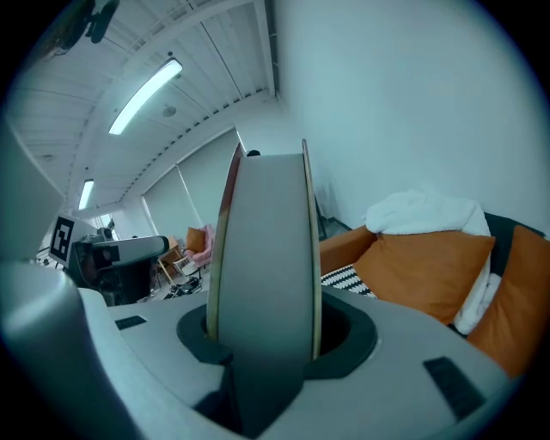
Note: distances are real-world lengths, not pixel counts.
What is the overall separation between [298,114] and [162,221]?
13.369 feet

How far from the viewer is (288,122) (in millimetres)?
2086

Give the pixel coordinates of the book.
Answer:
[262,241]

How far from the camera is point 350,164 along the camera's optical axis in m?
1.04

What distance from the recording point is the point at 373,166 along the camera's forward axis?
2.449 feet

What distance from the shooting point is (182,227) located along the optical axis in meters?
2.95

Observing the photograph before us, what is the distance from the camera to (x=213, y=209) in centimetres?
281.3

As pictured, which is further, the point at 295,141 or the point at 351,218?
the point at 295,141

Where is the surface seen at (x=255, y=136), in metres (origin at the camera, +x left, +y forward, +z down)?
(0.388, 2.219, -1.593)

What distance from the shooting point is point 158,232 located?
119.52 inches

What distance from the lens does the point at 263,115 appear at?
6.885 ft

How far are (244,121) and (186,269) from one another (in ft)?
11.08

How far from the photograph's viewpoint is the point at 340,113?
79.4cm

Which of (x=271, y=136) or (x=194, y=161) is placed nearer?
(x=271, y=136)

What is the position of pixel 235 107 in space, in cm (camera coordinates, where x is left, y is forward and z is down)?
(81.7, 206.0, -223.3)

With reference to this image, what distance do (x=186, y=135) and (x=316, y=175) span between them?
2.87 m

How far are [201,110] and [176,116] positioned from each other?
46.8 centimetres

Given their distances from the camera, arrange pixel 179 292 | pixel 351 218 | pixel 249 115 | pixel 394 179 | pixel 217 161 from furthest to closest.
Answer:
1. pixel 217 161
2. pixel 249 115
3. pixel 179 292
4. pixel 351 218
5. pixel 394 179
